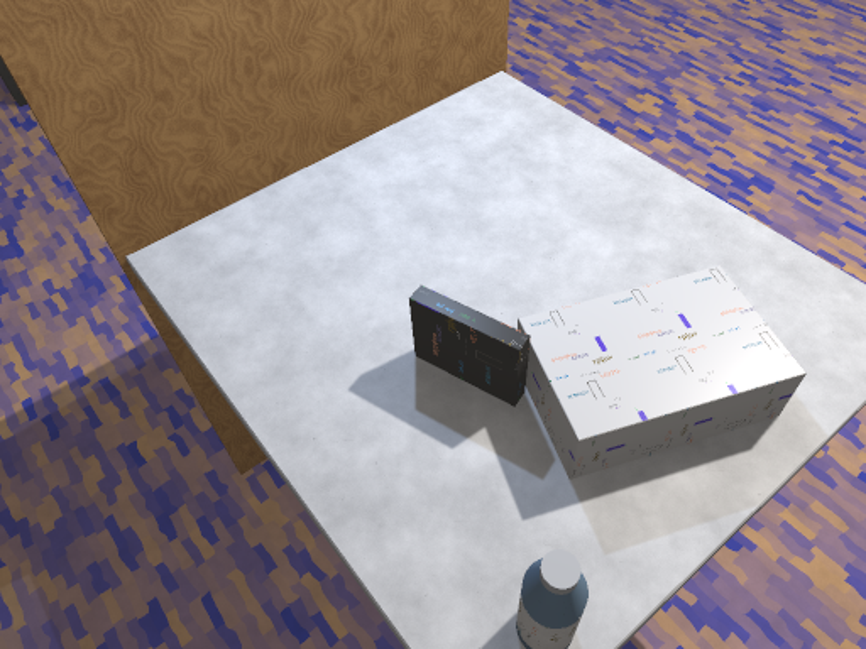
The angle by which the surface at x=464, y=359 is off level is 90°.
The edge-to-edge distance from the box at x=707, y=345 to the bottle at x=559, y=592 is 0.126 m.
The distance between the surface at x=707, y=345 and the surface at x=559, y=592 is 0.339 m.
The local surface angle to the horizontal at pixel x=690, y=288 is 0°.
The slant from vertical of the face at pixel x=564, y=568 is 90°.
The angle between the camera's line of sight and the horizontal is 51°.
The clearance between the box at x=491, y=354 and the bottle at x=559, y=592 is 0.213 m.
